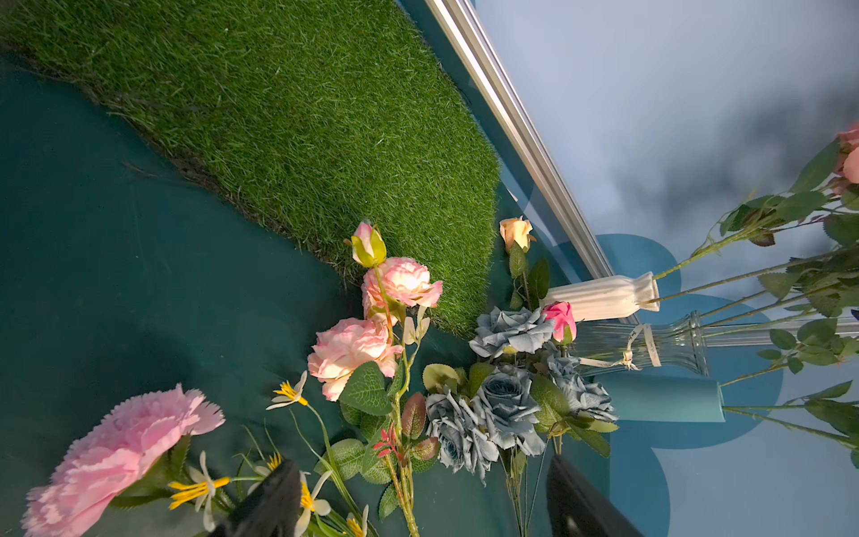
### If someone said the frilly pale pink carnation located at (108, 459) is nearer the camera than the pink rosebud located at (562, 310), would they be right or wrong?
right

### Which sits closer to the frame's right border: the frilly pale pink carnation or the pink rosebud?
the pink rosebud

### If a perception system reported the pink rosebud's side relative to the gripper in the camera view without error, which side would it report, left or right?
right

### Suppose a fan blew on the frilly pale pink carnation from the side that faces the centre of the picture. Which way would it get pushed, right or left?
left

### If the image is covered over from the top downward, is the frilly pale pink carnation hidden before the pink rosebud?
no

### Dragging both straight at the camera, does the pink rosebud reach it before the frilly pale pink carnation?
no

